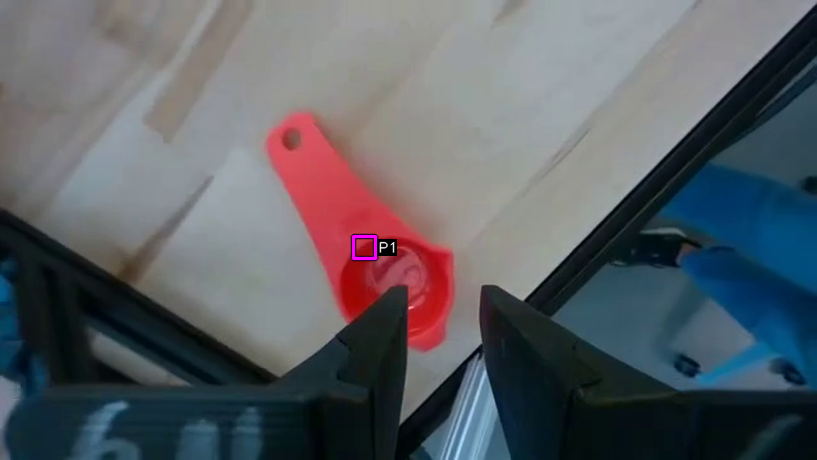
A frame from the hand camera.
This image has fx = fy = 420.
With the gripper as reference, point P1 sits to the left.
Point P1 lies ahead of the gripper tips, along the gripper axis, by 0.101 m.
